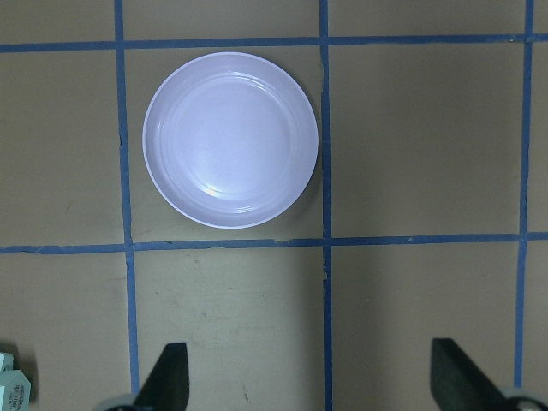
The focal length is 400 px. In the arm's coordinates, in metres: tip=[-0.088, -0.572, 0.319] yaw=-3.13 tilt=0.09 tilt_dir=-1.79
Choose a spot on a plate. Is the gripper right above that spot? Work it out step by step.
Plate: pixel (231, 128)
Spot straight below the gripper: (283, 247)
Offset right in the image ≈ -0.059 m
Offset up in the image ≈ 0.145 m
Image right, in the arm's axes = (cos(yaw), sin(yaw)) = (cos(-3.13), sin(-3.13)) = (-1.000, -0.012)
Image up, in the arm's axes = (-sin(yaw), cos(yaw)) = (0.012, -1.000)
Move = offset right · image right + offset up · image up = -0.059 · (-1.000, -0.012) + 0.145 · (0.012, -1.000) = (0.061, -0.144) m
Goal = tip + move = (-0.088, -0.572) + (0.061, -0.144) = (-0.027, -0.716) m
Distance to move = √(0.061² + (-0.144)²) = 0.156 m
Lined up (within 0.02 m)? 0.156 ≥ 0.02, so no
